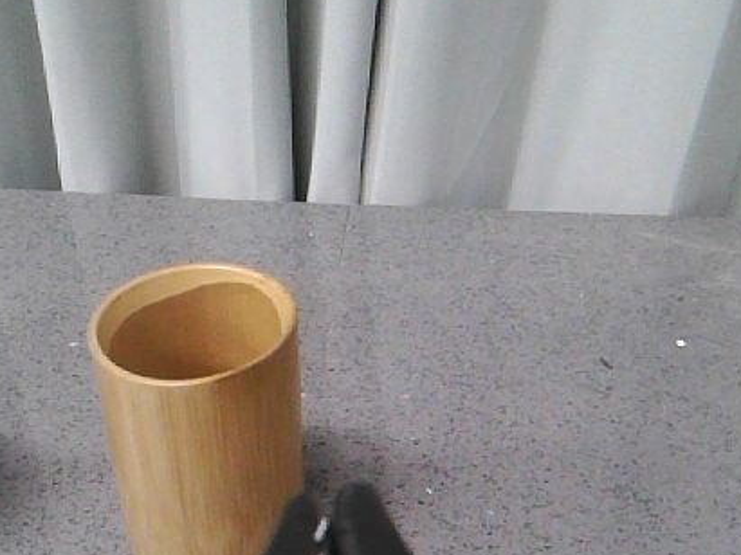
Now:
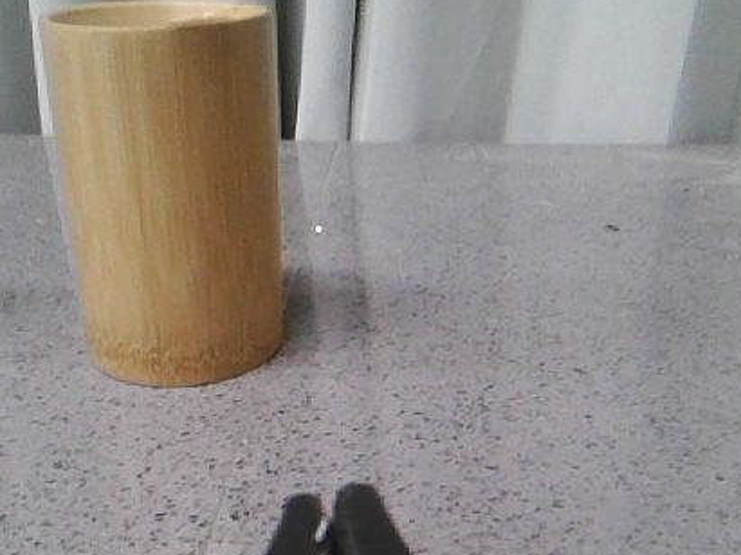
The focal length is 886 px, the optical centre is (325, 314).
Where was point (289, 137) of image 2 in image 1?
[302, 202]
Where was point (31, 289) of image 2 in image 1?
[75, 458]
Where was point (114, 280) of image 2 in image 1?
[159, 542]
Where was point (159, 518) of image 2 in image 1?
out of view
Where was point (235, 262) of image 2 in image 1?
[264, 523]
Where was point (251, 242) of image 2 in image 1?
[278, 504]
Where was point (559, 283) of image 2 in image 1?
[552, 455]
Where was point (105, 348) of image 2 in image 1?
out of view
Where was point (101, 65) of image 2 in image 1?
[148, 406]
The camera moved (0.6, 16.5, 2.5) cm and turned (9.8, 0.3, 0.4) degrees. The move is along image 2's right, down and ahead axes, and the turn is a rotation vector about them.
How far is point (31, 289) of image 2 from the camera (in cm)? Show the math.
In image 1: (75, 458)
Lens distortion: small
Corrected for the turn = (75, 458) rotated by (-9.8, -0.3, -0.4) degrees = (60, 622)
Disparity in y = 622 − 289 = 333 px
Pixels from centre = 622 − 314 = 308 px
Depth = (focal length × move down − pixels from centre × move ahead) / disparity = (886 × 16.5 − 308 × 2.5) / 333 = (14619 − 770) / 333 = 13849 / 333 = 41.6 cm
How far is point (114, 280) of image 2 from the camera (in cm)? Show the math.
In image 1: (159, 542)
Lens distortion: small
Corrected for the turn = (159, 542) rotated by (-9.8, -0.3, -0.4) degrees = (146, 714)
Disparity in y = 714 − 280 = 434 px
Pixels from centre = 714 − 314 = 400 px
Depth = (focal length × move down − pixels from centre × move ahead) / disparity = (886 × 16.5 − 400 × 2.5) / 434 = (14619 − 1000) / 434 = 13619 / 434 = 31.4 cm
